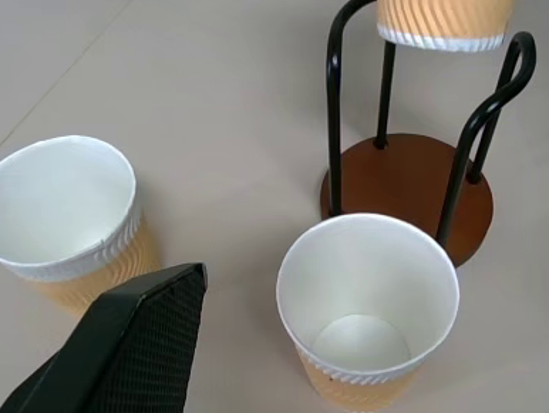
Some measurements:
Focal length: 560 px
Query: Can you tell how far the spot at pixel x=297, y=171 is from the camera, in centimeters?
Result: 36.5 centimeters
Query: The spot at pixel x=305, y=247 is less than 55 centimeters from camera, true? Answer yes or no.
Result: yes
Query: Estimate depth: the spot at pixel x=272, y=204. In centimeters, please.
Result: 35.2 centimeters
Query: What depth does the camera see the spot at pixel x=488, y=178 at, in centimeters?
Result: 34.6 centimeters
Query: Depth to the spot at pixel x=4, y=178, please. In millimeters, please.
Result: 273 millimeters
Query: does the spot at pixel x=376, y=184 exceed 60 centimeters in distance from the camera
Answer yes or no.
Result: no
